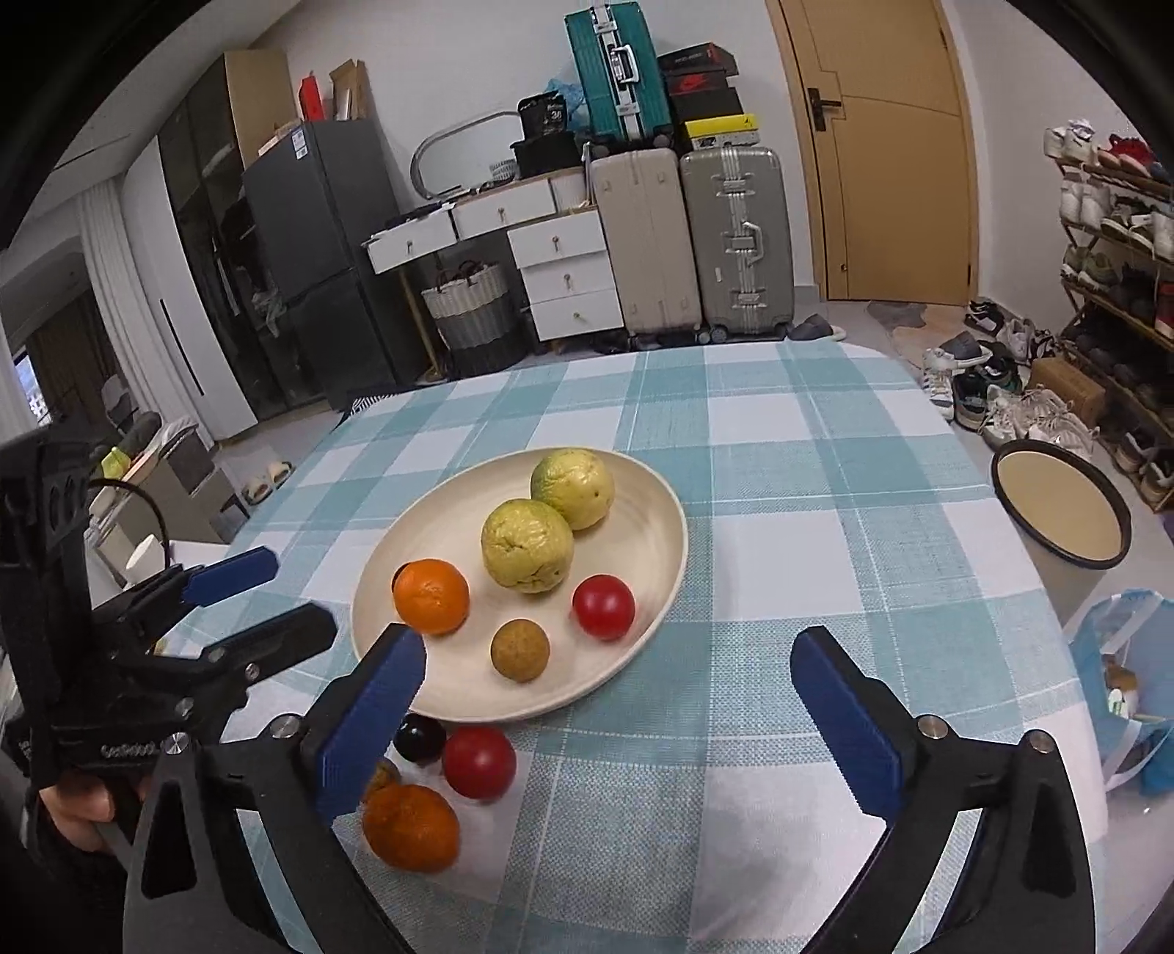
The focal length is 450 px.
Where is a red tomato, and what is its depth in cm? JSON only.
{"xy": [605, 607], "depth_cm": 19.6}
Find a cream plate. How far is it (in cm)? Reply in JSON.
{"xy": [637, 544], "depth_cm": 25.3}
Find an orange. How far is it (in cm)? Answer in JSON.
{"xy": [430, 591], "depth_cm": 21.4}
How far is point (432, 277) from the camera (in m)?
1.911
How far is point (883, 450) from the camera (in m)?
0.274
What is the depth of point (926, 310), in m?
1.618
